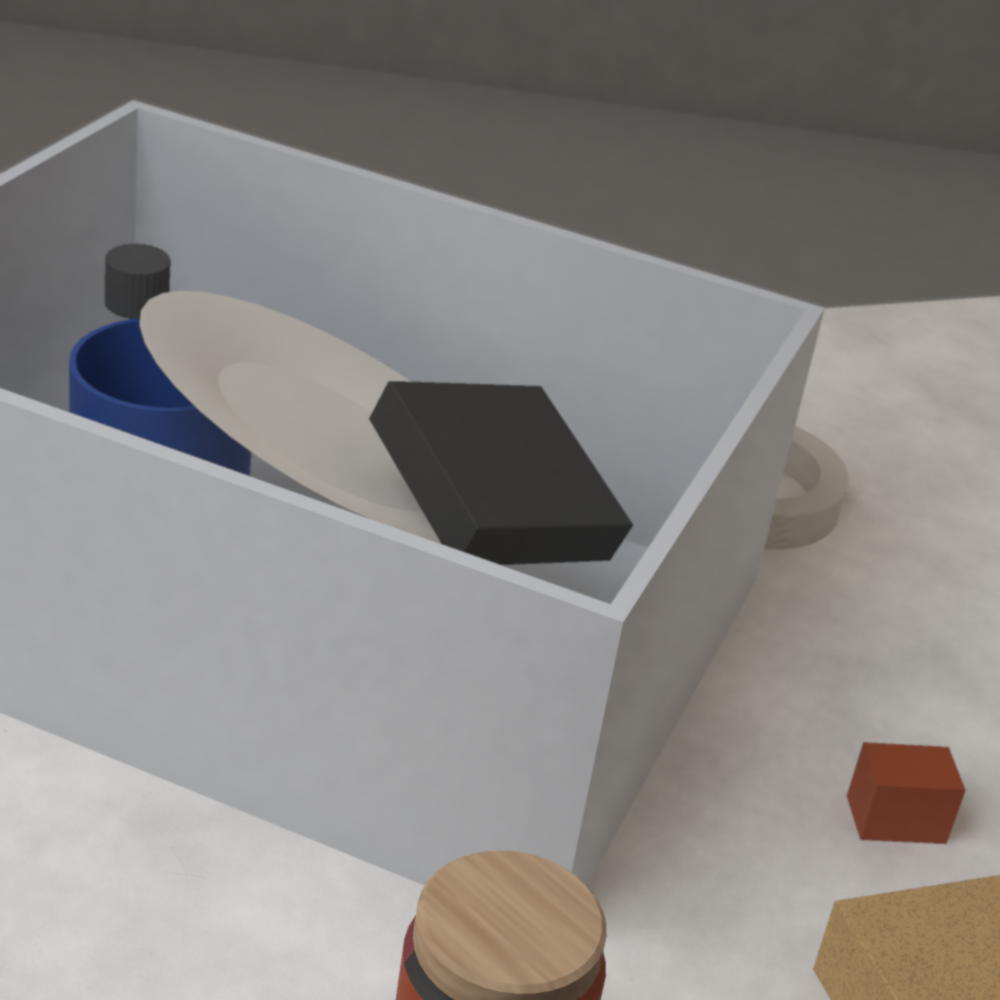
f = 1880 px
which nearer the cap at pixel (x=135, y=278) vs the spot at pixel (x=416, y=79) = The cap at pixel (x=135, y=278)
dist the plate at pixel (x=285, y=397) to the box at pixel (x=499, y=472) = 5.1 inches
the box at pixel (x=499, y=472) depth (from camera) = 32.8 inches
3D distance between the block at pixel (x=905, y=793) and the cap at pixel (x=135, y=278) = 17.7 inches
